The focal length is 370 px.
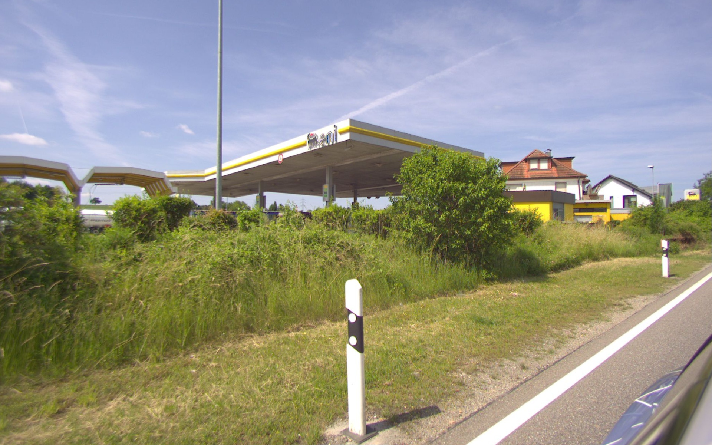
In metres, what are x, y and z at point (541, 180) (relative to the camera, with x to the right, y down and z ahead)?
(21.52, -4.13, 41.62)

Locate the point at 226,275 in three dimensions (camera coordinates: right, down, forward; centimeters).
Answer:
(-197, 87, 579)

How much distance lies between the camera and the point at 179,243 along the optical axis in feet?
20.4

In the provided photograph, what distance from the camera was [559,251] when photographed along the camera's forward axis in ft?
38.3

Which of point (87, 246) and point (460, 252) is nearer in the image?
point (87, 246)

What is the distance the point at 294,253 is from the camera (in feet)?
22.4

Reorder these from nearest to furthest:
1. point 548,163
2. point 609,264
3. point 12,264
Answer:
point 12,264
point 609,264
point 548,163

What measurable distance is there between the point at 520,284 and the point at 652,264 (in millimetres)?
7731

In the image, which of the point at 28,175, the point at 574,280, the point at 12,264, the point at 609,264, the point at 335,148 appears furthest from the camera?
the point at 28,175

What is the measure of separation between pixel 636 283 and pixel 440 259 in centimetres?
502

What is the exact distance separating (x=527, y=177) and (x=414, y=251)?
37.6 m

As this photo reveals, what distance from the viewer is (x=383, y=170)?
28303mm

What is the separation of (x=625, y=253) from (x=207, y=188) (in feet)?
121

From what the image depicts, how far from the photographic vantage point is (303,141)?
67.4ft

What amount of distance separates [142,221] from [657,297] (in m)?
10.2

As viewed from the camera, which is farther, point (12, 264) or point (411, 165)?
point (411, 165)

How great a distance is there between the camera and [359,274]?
23.3 ft

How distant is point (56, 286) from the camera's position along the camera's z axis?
15.9 feet

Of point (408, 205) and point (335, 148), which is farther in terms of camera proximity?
point (335, 148)

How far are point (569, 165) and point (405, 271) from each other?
4135 centimetres

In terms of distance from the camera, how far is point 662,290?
27.9 feet

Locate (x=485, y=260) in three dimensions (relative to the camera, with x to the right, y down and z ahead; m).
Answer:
(3.40, 1.04, 9.34)

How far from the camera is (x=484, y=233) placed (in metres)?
8.86
